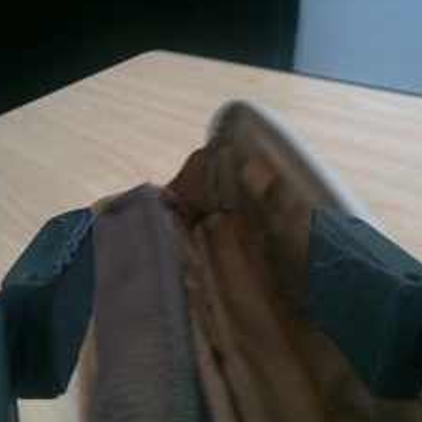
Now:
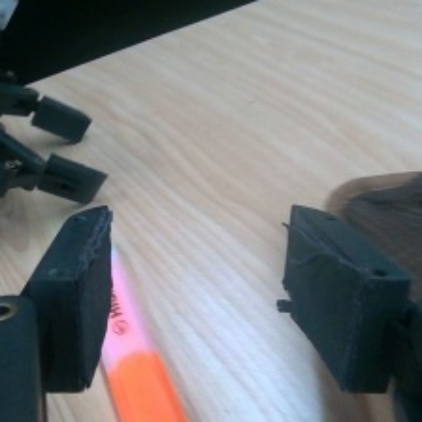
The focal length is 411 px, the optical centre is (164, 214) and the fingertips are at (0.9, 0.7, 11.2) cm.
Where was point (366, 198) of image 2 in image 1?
[106, 210]
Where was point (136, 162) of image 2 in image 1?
out of view
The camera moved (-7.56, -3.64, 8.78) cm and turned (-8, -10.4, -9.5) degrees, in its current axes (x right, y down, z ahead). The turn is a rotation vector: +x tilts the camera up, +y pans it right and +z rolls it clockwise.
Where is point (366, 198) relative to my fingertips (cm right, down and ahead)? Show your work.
Same point in image 1: (106, 210)
Lens distortion: small
Without the rotation = (106, 210) rotated by (8, 10.4, 9.5) degrees = (187, 149)
Parallax in x = 187 - 366 = -179 px
Pixels from centre = 187 - 164 = 23 px
Depth = (focal length * move right - pixels from centre * move ahead) / parallax = (411 * (-7.56) - 23 * 8.78) / (-179) = (-3107.16 - 201.94) / (-179) = -3309.1 / (-179) = 18.5 cm
Right of the camera = (x - centre x) * depth / focal length = (366 - 164) * 18.5 / 411 = 9.1 cm
Down from the camera = (y - centre y) * depth / focal length = (198 - 214) * 18.5 / 411 = -0.7 cm
Offset = (right, down, depth) - fingertips = (9.1, -0.7, 18.5) - (0.9, 0.7, 11.2) = (8.2, -1.4, 7.3) cm
Is that point where the fingertips would close? no
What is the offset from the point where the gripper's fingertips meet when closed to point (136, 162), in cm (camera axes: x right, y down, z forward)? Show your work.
Same point in image 1: out of view, so can't triangulate
Depth: about 30.0 cm
Right of the camera = (x - centre x) * depth / focal length = (136 - 164) * 30.0 / 411 = -2.0 cm
Down from the camera = (y - centre y) * depth / focal length = (162 - 214) * 30.0 / 411 = -3.8 cm
Offset = (right, down, depth) - fingertips = (-2.0, -3.8, 30.0) - (0.9, 0.7, 11.2) = (-2.9, -4.5, 18.8) cm
Is that point where the fingertips would close? no
